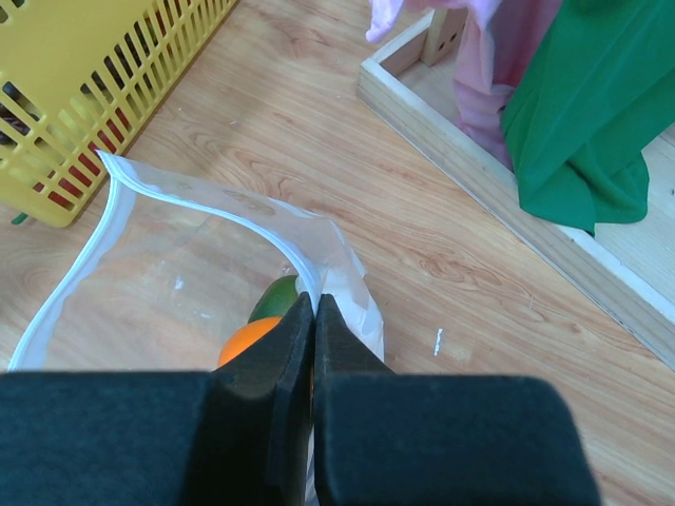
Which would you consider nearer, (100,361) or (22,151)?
(22,151)

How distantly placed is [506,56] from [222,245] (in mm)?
303

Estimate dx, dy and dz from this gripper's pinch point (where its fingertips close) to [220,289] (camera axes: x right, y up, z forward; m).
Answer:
(-0.103, -0.018, 0.246)

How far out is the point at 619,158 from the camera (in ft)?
1.327

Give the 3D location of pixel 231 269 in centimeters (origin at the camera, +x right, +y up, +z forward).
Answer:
(-10.1, -1.9, 40.2)

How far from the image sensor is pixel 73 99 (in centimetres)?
34.6

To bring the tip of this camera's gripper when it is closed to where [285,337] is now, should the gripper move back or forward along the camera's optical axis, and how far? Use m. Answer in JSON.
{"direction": "back", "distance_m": 0.050}

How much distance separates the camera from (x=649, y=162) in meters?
0.458

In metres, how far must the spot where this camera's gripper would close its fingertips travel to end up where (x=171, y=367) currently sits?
0.274

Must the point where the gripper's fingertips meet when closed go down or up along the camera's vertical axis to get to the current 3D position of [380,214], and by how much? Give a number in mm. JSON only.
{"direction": "up", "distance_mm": 57}

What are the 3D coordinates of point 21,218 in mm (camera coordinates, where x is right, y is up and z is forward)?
(-301, 30, 390)

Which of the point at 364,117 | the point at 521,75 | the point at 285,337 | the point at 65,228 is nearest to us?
the point at 285,337

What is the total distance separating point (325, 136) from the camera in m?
0.460

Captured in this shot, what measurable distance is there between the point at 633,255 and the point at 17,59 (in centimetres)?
55.9

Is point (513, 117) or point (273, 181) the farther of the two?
point (273, 181)

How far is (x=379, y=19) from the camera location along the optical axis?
25.6cm

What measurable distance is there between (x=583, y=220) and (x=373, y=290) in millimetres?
204

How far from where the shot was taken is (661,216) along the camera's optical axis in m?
0.434

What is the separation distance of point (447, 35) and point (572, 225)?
0.849 feet

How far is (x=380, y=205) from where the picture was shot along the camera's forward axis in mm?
433

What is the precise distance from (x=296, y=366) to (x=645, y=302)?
0.388 metres

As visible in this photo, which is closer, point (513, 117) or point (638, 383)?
point (513, 117)

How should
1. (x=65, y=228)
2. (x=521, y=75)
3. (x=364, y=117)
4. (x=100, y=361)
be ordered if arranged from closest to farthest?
(x=521, y=75), (x=100, y=361), (x=65, y=228), (x=364, y=117)

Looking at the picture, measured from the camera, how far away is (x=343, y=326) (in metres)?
0.110

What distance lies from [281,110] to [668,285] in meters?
0.447

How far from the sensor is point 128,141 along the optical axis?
1.423ft

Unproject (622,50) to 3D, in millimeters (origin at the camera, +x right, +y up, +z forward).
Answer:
(180, 125, 254)
